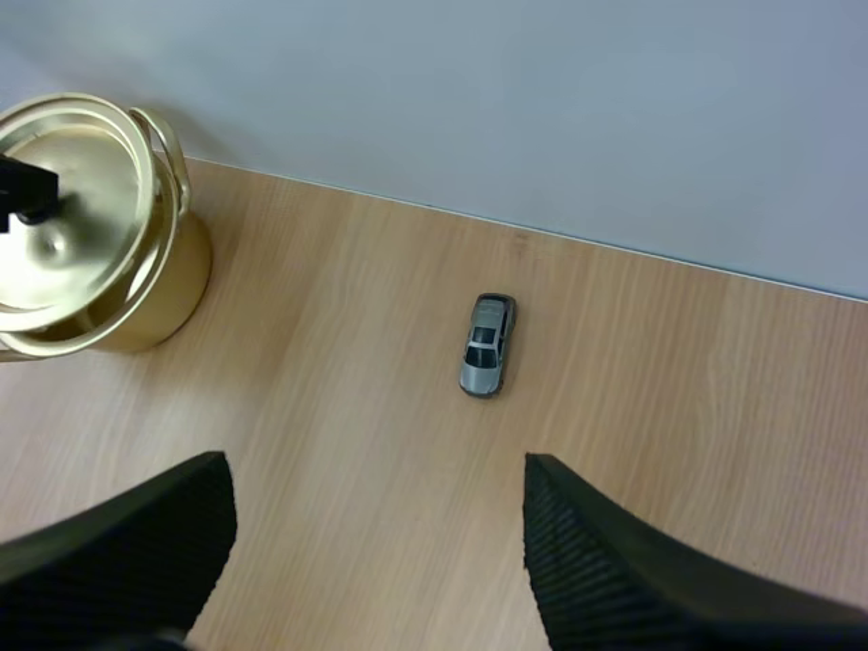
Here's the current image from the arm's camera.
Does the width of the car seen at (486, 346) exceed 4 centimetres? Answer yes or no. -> no
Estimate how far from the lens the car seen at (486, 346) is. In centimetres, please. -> approximately 32.0 centimetres
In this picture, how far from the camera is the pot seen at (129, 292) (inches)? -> approximately 13.2 inches
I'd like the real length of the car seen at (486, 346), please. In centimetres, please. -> approximately 6.5 centimetres
